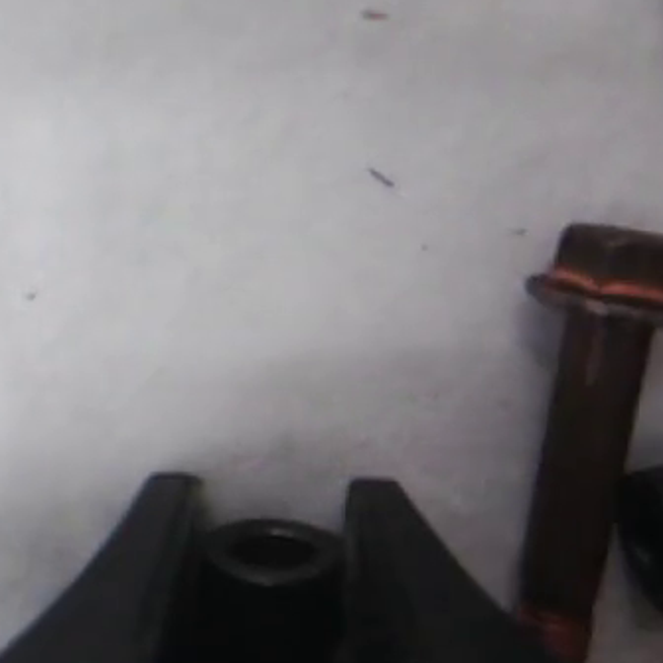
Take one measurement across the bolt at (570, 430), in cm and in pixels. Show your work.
Physical size ≈ 4.3 cm
Edges: (521, 568), (643, 233)
Apparent size = sqrt((643 - 521)^2 + (568 - 233)^2) = 357 px
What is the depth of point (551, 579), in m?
0.11
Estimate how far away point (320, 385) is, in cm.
11.8
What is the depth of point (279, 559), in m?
0.11
